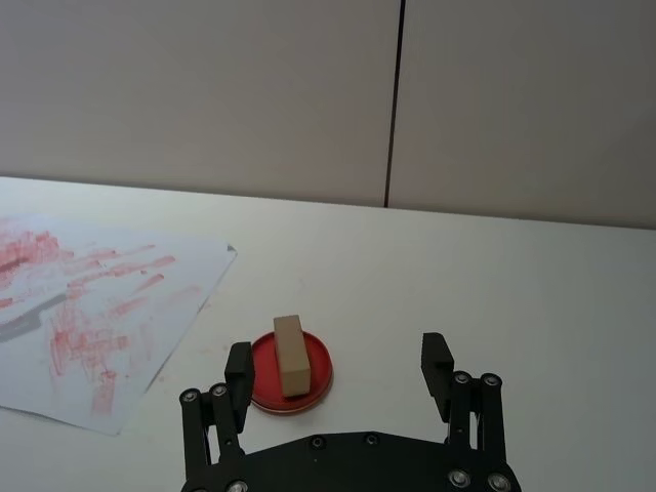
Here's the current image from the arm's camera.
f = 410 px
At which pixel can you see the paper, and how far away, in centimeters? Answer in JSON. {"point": [101, 308], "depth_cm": 34.9}
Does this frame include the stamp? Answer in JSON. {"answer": true}
